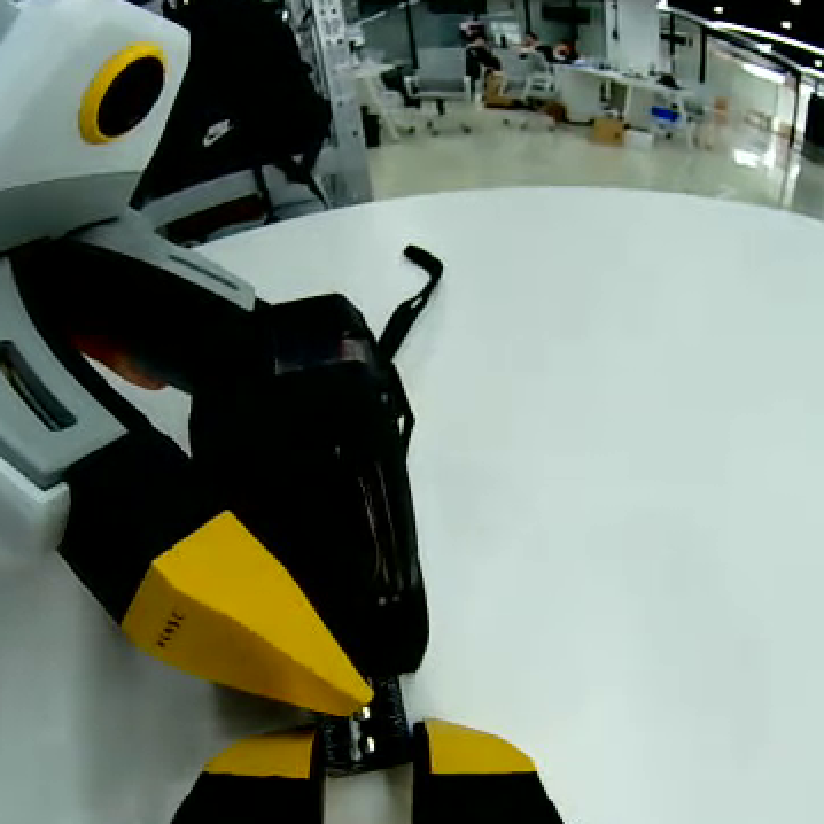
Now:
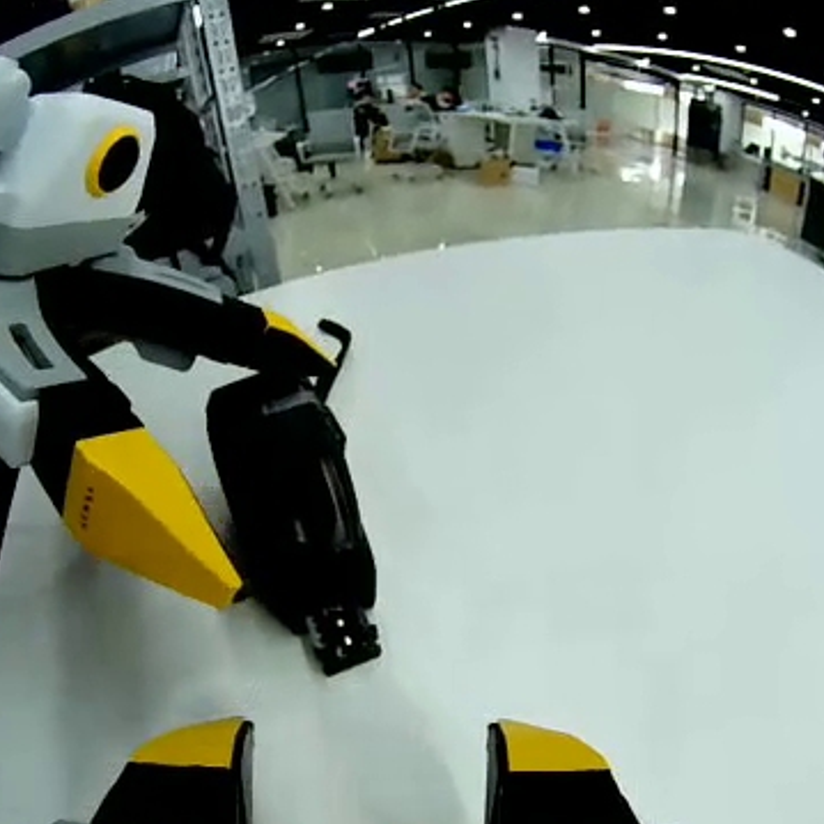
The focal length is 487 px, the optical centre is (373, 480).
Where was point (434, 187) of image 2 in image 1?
[545, 137]
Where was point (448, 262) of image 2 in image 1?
[566, 202]
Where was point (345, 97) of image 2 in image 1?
[457, 38]
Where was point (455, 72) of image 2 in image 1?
[572, 26]
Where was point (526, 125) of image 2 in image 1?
[643, 89]
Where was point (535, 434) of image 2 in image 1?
[670, 445]
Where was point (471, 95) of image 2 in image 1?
[588, 51]
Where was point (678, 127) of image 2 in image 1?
[796, 119]
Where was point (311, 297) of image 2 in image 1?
[401, 220]
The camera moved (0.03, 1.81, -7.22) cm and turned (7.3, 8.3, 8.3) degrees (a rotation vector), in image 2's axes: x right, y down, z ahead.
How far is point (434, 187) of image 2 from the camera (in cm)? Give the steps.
In image 1: (545, 137)
Lens distortion: too large to triangulate
Estimated depth ≈ 323.6 cm
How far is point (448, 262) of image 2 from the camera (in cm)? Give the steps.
In image 1: (566, 202)
Lens distortion: too large to triangulate
Estimated depth ≈ 41.9 cm
